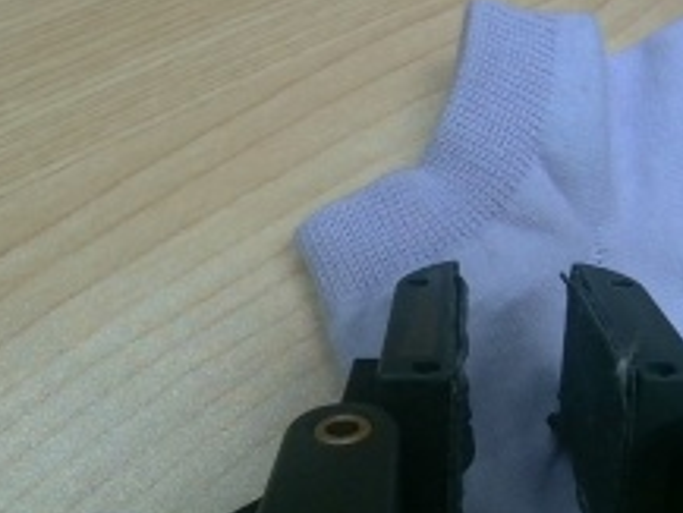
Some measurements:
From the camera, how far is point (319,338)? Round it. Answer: 0.12 m
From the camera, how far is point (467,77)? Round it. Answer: 0.13 m
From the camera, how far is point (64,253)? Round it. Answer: 0.13 m
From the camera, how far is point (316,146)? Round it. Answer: 0.14 m
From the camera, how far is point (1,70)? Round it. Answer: 0.15 m
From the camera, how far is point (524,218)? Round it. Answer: 0.11 m
